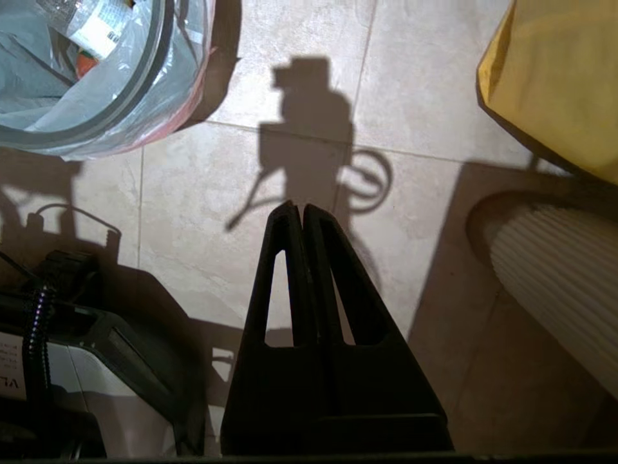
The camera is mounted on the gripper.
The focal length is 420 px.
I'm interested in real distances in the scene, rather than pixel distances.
the spot at (36, 317) to the spot at (436, 297) dist = 597 mm
the spot at (36, 317) distance from lens = 423 mm
the spot at (80, 83) depth from viewpoint = 364 mm
range to the spot at (608, 228) = 488 mm
measured depth of the spot at (149, 84) = 338 mm
viewer distance to the spot at (396, 150) = 638 mm
camera depth of the spot at (436, 297) = 730 mm
